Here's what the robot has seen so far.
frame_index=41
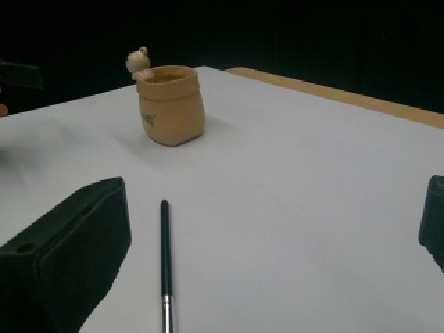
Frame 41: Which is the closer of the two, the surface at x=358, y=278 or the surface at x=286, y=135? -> surface at x=358, y=278
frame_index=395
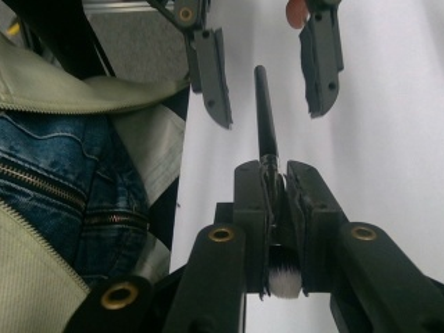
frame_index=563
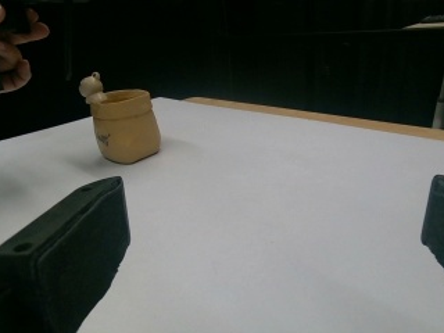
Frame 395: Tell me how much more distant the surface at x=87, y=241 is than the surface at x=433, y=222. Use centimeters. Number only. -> 7.3
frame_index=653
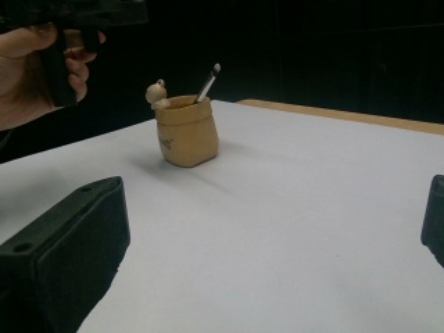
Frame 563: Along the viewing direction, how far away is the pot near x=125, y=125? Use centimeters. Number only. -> 36.5
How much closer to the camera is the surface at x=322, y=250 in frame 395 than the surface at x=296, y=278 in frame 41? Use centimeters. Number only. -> 11.8
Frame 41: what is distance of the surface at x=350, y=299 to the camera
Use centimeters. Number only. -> 17.8
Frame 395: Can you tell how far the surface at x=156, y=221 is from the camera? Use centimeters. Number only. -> 31.8
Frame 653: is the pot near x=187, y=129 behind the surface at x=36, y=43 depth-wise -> Yes.
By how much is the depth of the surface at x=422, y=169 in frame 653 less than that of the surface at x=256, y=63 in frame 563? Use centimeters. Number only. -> 111.4
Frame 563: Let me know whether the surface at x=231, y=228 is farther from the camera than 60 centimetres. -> No.
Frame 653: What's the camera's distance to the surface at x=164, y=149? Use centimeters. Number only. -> 40.4
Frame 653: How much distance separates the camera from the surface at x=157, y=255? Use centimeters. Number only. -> 24.5
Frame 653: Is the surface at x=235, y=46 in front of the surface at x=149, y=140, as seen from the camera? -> No.
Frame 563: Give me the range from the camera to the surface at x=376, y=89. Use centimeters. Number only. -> 156.6
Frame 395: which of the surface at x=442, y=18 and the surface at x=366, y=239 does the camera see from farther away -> surface at x=442, y=18
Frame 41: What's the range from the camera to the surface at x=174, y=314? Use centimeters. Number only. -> 18.4
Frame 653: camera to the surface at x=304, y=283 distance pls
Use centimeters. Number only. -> 19.4
